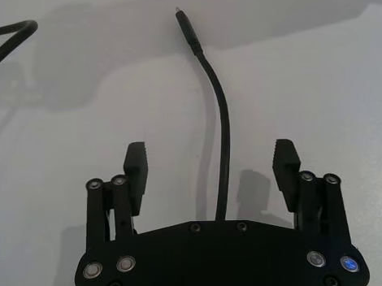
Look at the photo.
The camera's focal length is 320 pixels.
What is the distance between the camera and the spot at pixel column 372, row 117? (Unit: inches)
9.8
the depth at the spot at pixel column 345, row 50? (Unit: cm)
27.4
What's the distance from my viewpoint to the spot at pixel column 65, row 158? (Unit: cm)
24.8
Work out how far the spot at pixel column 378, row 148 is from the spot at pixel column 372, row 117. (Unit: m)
0.027
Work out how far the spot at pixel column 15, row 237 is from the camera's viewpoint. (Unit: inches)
8.8
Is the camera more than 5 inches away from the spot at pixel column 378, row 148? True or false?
True
